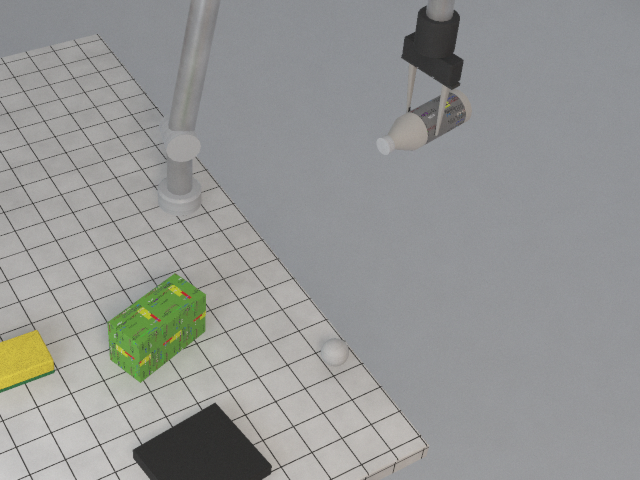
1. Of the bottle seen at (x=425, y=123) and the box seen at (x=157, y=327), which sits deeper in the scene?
The bottle.
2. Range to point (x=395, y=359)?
2.70 meters.
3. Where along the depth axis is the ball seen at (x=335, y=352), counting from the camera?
1.51 meters.
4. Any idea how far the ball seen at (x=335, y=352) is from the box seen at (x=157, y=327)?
0.25 meters.
